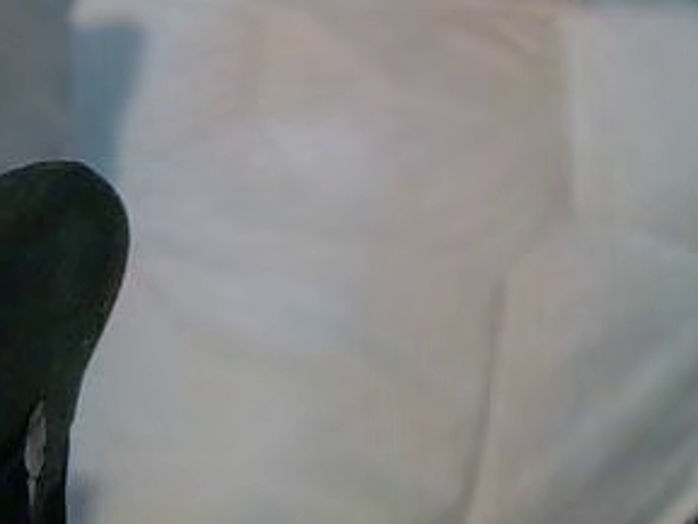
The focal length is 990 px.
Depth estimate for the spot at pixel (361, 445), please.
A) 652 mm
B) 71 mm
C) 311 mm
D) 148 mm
C)
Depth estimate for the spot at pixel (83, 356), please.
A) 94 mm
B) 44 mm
A)
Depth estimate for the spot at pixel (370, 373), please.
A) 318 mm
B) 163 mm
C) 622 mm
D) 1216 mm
A)
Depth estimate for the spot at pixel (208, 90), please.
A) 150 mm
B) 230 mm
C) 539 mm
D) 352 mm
D)
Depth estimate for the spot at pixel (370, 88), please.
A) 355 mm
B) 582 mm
A)
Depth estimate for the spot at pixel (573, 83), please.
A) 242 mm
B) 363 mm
B)
